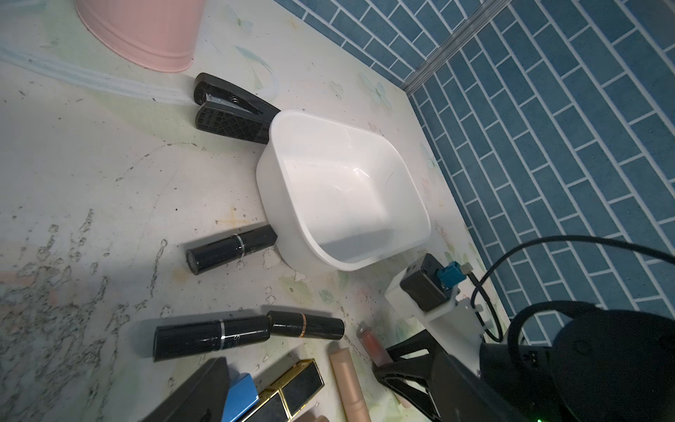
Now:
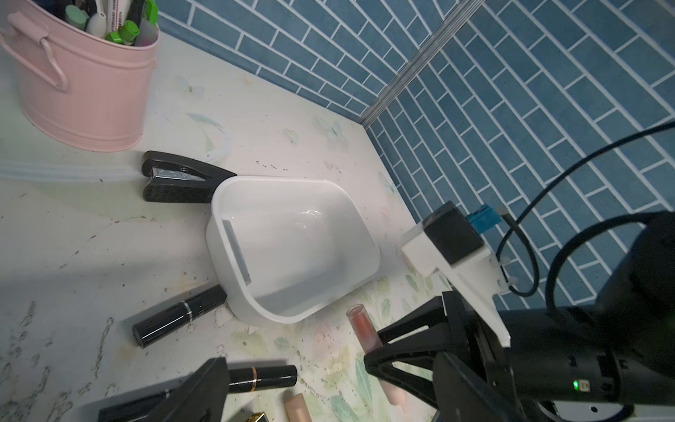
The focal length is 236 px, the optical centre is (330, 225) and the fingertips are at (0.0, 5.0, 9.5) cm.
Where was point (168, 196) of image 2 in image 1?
[220, 126]
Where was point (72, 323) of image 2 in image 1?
[128, 237]
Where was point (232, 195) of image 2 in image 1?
[289, 130]
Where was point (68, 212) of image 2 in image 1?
[123, 126]
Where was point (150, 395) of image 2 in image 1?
[203, 322]
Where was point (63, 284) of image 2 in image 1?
[119, 197]
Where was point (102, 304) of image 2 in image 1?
[156, 224]
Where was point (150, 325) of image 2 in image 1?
[205, 252]
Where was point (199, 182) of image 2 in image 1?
[252, 115]
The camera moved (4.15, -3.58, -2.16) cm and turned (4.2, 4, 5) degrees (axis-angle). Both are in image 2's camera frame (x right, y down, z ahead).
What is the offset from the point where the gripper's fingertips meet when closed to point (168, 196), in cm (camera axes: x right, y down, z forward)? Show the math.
Same point in image 1: (220, 126)
Lens distortion: small, but non-square pixels can throw off triangulation
Depth by eye ≈ 25.9 cm
Right of the camera ≈ -17.6 cm
Down from the camera ≈ -3.0 cm
Offset = (right, down, depth) - fingertips = (-17.6, -3.0, 25.9) - (0.0, 5.0, 9.5) = (-17.6, -8.0, 16.4) cm
If I closed now, would that point be between the fingertips? no
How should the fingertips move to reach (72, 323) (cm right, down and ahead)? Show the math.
Same point in image 1: (128, 237)
Lens distortion: small, but non-square pixels can throw off triangulation
Depth by eye ≈ 17.9 cm
Right of the camera ≈ -19.6 cm
Down from the camera ≈ 6.8 cm
Offset = (right, down, depth) - fingertips = (-19.6, 6.8, 17.9) - (0.0, 5.0, 9.5) = (-19.6, 1.8, 8.4) cm
If I closed now, would that point be between the fingertips? no
